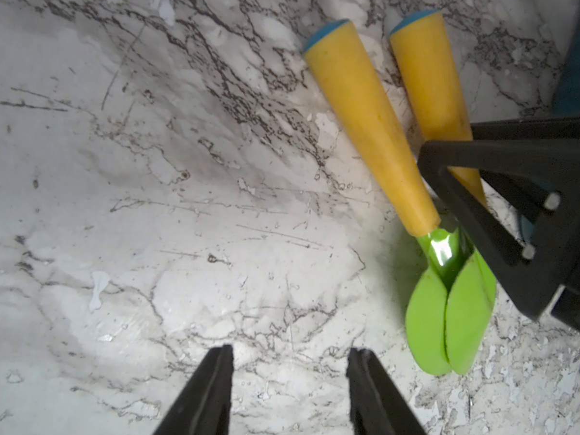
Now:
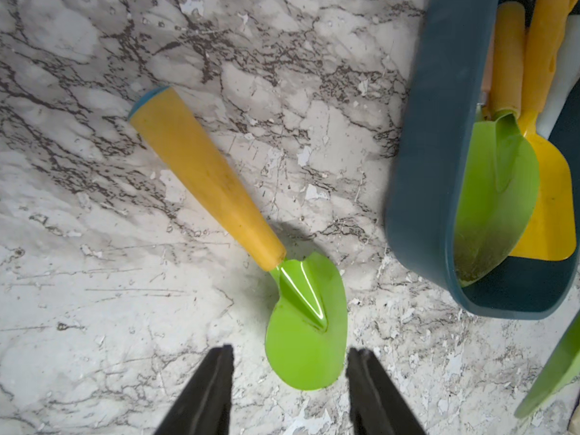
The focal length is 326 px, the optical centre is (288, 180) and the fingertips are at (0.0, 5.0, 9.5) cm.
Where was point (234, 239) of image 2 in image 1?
[380, 197]
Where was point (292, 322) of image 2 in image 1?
[434, 297]
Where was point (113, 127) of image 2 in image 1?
[280, 60]
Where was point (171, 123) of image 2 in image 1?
[350, 59]
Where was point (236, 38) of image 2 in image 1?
out of view
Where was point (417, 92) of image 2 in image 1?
[578, 67]
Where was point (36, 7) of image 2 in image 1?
out of view
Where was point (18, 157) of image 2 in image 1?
[196, 77]
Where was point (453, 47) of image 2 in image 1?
out of view
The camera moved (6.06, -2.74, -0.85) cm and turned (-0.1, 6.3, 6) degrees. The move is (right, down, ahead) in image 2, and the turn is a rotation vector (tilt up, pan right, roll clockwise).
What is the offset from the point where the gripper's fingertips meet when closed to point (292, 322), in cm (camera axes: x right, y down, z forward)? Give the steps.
Same point in image 1: (434, 297)
Lens distortion: small
Without the rotation = (434, 297) rotated by (0.1, -6.3, -6) degrees = (404, 278)
Disparity in x = 404 - 292 = 112 px
Pixels from centre = 404 - 288 = 116 px
Depth = (focal length · move right - pixels from centre · move ahead) / disparity = (326 · 6.06 - 116 · (-0.85)) / 112 = (1975.56 - (-98.6)) / 112 = 2074.16 / 112 = 18.5 cm
Right of the camera ≈ 0.2 cm
Down from the camera ≈ 7.6 cm
Offset = (right, down, depth) - fingertips = (0.2, 7.6, 18.5) - (0.0, 5.0, 9.5) = (0.2, 2.6, 9.0) cm
Is that point where the fingertips would close? no
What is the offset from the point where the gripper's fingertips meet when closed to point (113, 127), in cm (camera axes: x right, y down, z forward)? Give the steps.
Same point in image 1: (280, 60)
Lens distortion: small
Without the rotation = (280, 60) rotated by (0.1, -6.3, -6) degrees = (231, 61)
Disparity in x = 231 - 113 = 118 px
Pixels from centre = 231 - 288 = -57 px
Depth = (focal length · move right - pixels from centre · move ahead) / disparity = (326 · 6.06 - (-57) · (-0.85)) / 118 = (1975.56 - 48.45) / 118 = 1927.11 / 118 = 16.3 cm
Right of the camera ≈ -8.7 cm
Down from the camera ≈ -2.5 cm
Offset = (right, down, depth) - fingertips = (-8.7, -2.5, 16.3) - (0.0, 5.0, 9.5) = (-8.7, -7.5, 6.8) cm
Is that point where the fingertips would close? no
